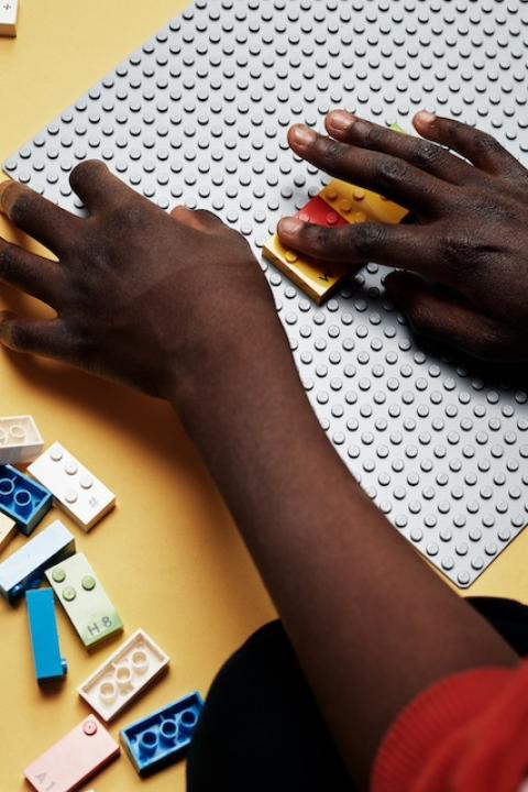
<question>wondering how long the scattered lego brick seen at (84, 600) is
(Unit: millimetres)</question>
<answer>Roughly 30 millimetres.</answer>
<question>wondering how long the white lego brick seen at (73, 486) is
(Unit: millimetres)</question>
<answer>Roughly 31 millimetres.</answer>
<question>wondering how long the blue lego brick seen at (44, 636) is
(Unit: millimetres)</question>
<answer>Roughly 31 millimetres.</answer>
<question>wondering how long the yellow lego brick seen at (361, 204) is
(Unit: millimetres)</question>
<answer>Roughly 32 millimetres.</answer>
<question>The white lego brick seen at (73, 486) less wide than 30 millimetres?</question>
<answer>Yes.</answer>
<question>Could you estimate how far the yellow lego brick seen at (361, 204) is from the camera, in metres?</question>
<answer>Estimated at 0.562 metres.</answer>
